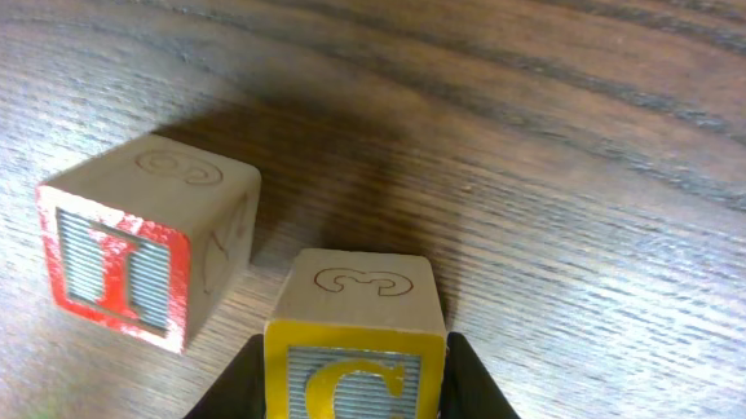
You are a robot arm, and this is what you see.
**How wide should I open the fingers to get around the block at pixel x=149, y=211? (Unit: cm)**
About 4.2 cm, judging by the image.

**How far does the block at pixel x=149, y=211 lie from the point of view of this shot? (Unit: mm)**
It's roughly 72 mm from the lens.

